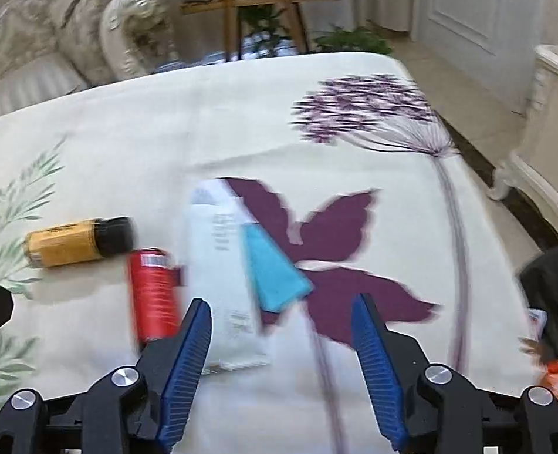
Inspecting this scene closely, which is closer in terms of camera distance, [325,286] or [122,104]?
[325,286]

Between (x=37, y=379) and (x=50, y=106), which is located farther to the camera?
(x=50, y=106)

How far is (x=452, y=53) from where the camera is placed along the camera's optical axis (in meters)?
1.583

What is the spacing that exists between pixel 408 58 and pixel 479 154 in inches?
33.02

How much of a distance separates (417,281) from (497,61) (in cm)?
167.2

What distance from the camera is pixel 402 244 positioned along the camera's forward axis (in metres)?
0.179

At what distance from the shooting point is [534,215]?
0.947 meters

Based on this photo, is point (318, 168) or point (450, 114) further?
point (450, 114)

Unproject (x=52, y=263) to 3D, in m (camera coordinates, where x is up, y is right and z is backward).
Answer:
(-0.023, -0.137, -0.186)

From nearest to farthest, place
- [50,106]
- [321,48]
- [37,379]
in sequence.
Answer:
1. [37,379]
2. [50,106]
3. [321,48]

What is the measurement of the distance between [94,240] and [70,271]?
0.104ft

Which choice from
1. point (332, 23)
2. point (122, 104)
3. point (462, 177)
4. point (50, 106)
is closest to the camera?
point (462, 177)

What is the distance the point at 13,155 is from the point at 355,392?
1.248 ft

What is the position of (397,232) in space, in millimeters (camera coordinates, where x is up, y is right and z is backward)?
(-3, 63, -184)

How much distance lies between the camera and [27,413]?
0.189 ft

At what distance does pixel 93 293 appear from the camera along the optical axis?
182mm

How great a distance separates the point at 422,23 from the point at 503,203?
129.9 cm

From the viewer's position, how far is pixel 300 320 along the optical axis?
6.30 inches

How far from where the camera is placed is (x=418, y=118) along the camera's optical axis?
0.250 metres

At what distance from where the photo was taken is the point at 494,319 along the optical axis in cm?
14.4

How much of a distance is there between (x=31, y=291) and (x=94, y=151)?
0.454ft

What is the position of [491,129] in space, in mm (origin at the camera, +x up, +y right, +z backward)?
(394, 873, -1252)

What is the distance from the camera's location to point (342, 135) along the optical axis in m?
0.244
